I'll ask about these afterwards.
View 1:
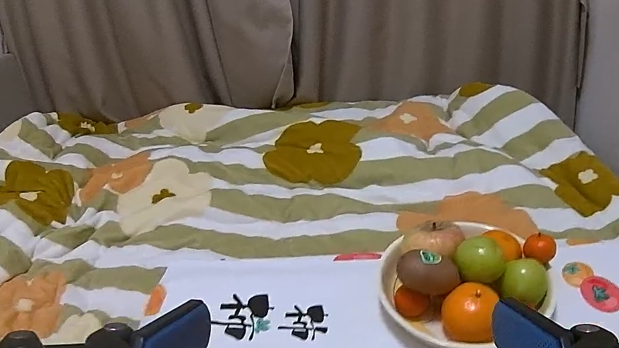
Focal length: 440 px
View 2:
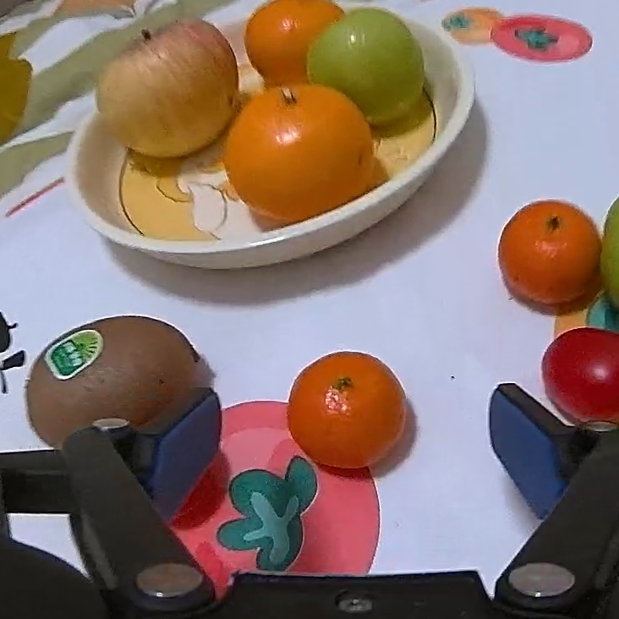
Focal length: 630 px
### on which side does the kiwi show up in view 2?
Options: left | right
left

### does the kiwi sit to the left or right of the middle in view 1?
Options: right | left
right

